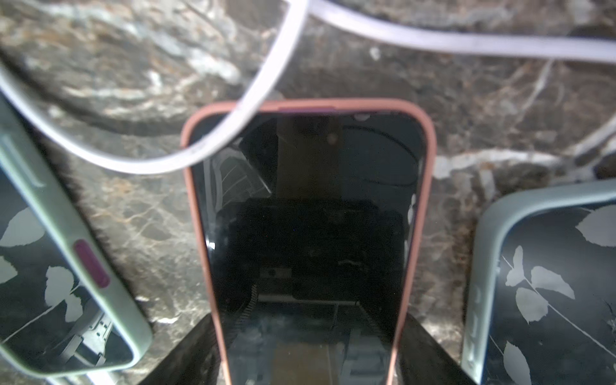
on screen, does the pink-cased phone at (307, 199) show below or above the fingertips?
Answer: The pink-cased phone at (307, 199) appears above the fingertips in the shot.
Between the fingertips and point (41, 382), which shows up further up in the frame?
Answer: In the frame, the fingertips appear further up.
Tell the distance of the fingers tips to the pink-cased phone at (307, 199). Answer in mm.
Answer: About 54 mm straight-line.
